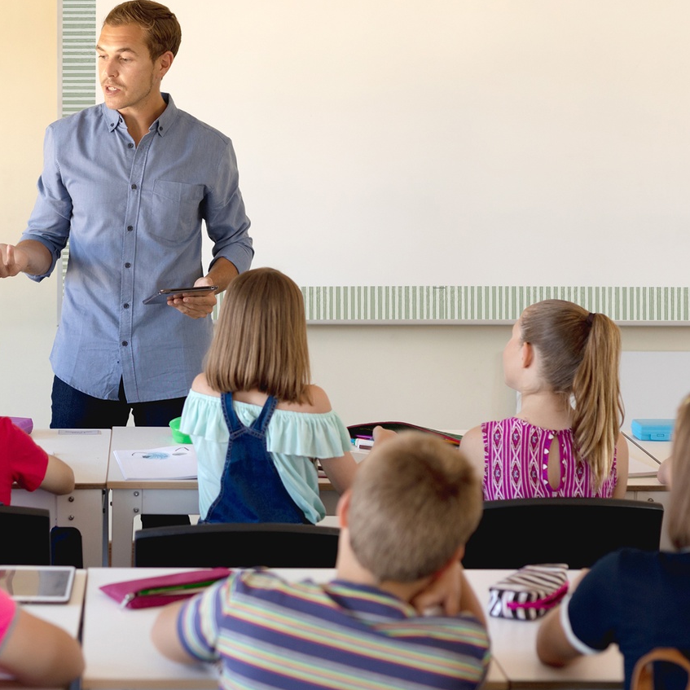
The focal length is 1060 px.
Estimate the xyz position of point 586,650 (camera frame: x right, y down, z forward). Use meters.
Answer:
(0.33, 0.41, 1.42)

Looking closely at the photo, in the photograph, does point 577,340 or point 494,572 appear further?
point 577,340

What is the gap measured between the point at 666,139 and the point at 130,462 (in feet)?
9.39

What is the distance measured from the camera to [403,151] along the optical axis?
437 cm

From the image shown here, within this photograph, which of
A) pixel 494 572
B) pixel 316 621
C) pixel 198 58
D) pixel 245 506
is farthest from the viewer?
pixel 198 58

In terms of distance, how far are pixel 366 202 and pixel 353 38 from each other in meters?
0.66

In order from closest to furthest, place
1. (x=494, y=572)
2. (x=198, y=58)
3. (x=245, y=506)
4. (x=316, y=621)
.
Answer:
(x=316, y=621)
(x=494, y=572)
(x=245, y=506)
(x=198, y=58)

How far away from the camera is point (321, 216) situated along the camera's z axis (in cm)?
439

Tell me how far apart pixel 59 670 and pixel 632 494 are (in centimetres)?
169

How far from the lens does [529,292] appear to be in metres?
4.47

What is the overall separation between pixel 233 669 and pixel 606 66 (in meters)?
3.65

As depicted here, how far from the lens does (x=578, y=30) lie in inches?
171

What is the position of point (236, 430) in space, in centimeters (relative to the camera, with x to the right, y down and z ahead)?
(-23, 19, 229)

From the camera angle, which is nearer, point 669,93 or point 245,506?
point 245,506

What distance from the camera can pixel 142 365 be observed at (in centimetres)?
310

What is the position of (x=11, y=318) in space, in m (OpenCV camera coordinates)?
(-1.40, -0.11, 4.45)

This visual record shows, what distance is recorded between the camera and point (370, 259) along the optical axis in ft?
14.5

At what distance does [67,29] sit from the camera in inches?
165

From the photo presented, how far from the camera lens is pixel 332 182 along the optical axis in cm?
437

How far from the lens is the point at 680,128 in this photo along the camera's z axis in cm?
444

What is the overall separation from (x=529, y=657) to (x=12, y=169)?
3463mm

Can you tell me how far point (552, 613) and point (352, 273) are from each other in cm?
301
